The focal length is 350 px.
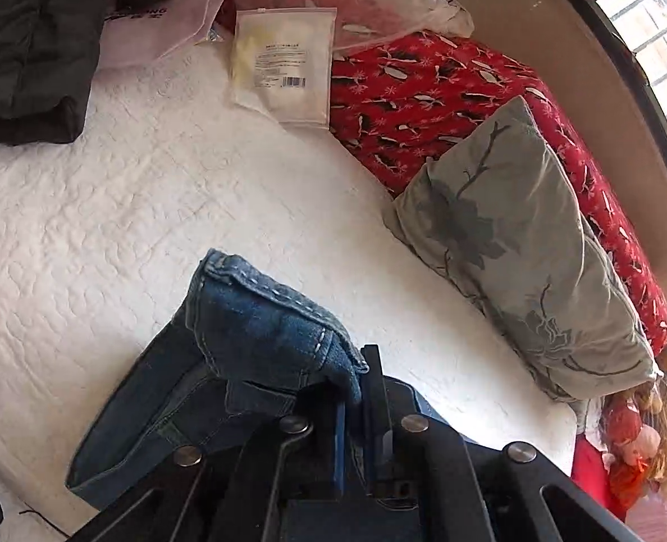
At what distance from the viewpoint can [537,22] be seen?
0.48 m

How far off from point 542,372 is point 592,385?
12.4cm

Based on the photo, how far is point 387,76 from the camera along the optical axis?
47.9 centimetres

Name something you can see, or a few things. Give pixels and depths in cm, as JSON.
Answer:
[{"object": "grey pillow", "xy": [515, 256], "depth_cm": 46.7}, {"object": "jeans", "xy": [256, 335], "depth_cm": 9.3}, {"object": "flat white packet", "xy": [282, 63], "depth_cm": 45.0}, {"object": "long red blanket", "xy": [425, 88], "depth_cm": 47.3}, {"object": "white quilted bedcover", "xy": [60, 245], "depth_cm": 23.7}]

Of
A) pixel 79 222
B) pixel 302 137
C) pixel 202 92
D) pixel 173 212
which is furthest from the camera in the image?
pixel 302 137

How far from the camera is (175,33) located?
324 mm

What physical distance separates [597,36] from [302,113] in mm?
644

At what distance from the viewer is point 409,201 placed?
515 mm

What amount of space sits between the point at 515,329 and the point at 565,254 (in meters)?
0.20

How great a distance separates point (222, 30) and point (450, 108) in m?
0.40

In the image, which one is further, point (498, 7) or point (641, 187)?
point (641, 187)

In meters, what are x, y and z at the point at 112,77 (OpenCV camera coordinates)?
(-0.287, -0.244, 0.324)

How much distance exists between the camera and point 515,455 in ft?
0.20

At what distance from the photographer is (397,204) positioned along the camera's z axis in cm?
52.8

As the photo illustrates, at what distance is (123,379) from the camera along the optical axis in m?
0.23

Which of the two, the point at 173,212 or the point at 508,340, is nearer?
the point at 173,212

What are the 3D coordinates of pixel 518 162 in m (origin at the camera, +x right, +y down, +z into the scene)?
(0.236, -0.139, 0.383)

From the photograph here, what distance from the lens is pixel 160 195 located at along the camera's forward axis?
0.32m
